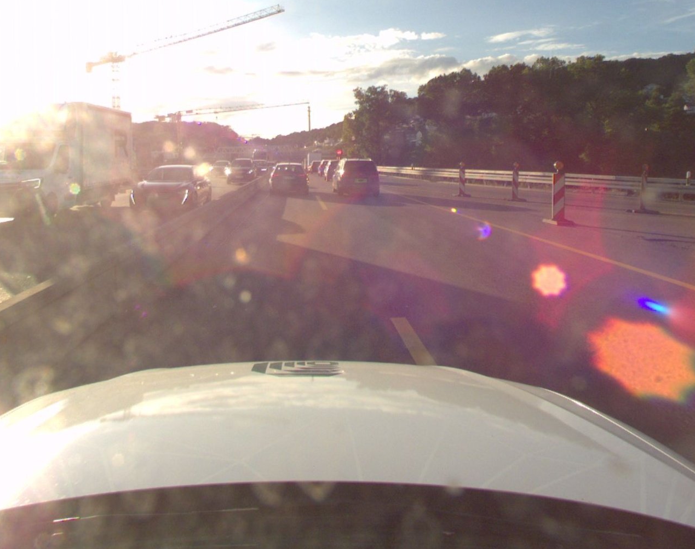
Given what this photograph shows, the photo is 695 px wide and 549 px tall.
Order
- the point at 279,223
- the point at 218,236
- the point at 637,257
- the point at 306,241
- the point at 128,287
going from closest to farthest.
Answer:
1. the point at 128,287
2. the point at 637,257
3. the point at 306,241
4. the point at 218,236
5. the point at 279,223

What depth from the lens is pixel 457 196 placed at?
73.5ft

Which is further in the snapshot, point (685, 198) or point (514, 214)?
point (685, 198)

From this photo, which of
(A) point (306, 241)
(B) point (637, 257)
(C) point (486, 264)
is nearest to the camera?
(C) point (486, 264)

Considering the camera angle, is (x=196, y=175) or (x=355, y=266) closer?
(x=355, y=266)

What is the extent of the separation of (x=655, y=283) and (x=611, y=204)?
13.8 meters

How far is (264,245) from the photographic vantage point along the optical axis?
31.6 feet

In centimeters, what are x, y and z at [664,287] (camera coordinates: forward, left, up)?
(671, -358, -8)

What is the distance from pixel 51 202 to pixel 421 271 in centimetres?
1051

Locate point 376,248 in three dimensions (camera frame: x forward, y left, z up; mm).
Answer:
(9106, -452, 437)

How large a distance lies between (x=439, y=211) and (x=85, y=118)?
1083 cm

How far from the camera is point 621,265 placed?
25.8 feet

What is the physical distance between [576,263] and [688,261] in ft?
5.13

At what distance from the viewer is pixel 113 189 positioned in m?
17.1

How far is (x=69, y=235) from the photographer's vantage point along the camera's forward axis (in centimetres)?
1048

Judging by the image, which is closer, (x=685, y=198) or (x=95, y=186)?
(x=95, y=186)

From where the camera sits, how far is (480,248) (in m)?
9.35

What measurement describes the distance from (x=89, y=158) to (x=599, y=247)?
13.3m

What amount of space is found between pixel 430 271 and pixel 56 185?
10.6m

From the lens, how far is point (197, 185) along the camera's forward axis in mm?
15452

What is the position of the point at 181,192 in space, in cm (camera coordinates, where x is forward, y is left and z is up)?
(1494, 486, 229)

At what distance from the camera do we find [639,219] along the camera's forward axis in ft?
47.4

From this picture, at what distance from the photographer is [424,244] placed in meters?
9.78
